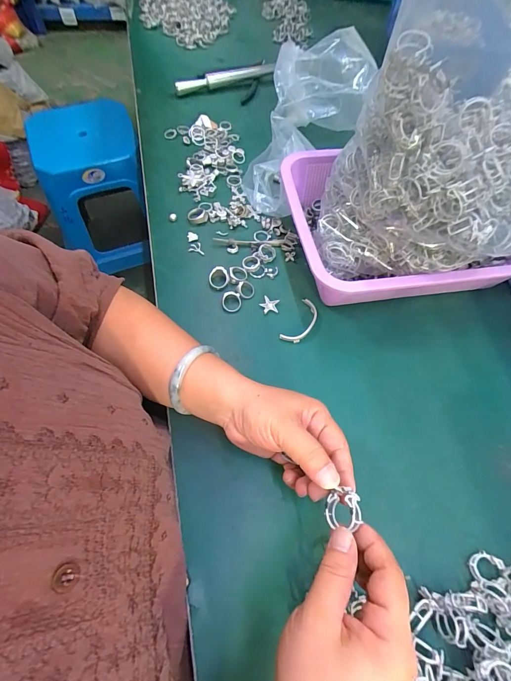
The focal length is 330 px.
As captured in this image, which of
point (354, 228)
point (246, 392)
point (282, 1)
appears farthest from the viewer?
point (282, 1)

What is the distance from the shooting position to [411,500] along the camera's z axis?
0.323 meters

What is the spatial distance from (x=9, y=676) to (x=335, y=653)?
0.152m

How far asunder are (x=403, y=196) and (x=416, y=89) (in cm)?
7.7

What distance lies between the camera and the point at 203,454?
12.74 inches

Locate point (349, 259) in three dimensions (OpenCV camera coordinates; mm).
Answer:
(105, -90, 372)

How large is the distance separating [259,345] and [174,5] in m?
0.763

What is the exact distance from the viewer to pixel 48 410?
195mm

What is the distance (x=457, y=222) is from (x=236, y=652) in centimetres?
39.2

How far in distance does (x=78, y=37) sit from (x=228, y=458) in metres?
2.406

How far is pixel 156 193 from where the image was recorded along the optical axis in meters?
0.471

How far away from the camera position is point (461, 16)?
2.220 ft

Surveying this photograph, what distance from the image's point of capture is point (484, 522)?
1.041 feet

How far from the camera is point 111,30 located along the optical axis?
1.754 m

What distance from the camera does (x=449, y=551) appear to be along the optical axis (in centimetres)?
30.4

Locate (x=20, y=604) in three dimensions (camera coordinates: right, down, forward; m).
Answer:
(-0.111, 0.125, 0.157)

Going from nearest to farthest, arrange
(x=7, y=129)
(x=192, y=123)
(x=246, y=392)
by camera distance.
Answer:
(x=246, y=392)
(x=192, y=123)
(x=7, y=129)

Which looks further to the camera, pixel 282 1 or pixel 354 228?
pixel 282 1

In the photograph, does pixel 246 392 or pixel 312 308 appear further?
pixel 312 308

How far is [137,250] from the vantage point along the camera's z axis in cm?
111.0

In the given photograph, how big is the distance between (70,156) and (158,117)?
465mm

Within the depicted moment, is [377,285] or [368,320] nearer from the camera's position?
[377,285]

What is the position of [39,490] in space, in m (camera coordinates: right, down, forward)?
(-0.114, 0.080, 0.177)
